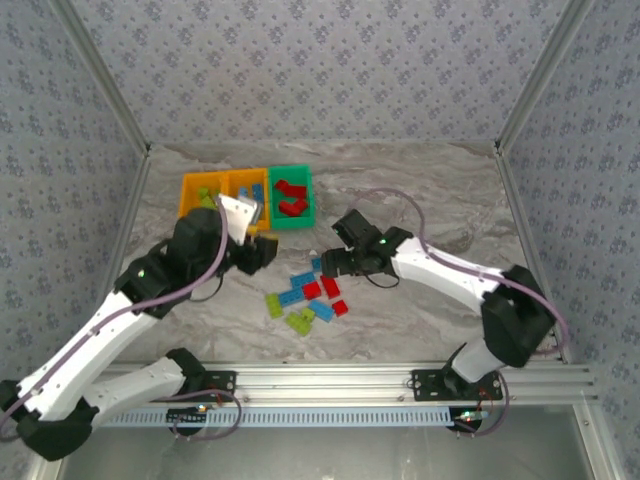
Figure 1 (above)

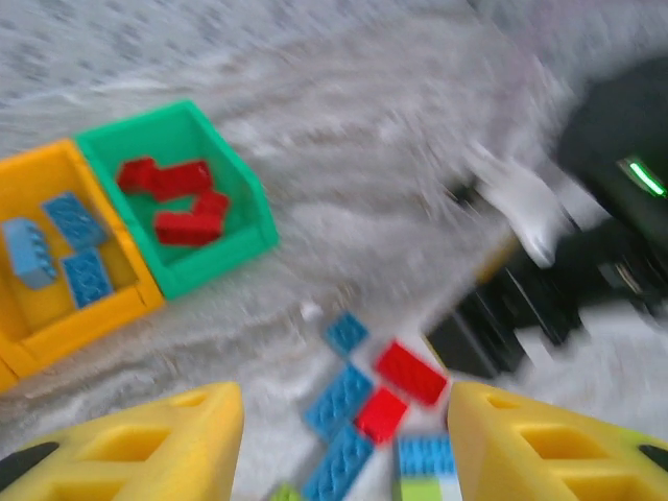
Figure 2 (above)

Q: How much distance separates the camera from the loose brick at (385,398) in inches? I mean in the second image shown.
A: 13.7
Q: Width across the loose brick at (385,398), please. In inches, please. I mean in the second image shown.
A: 1.3
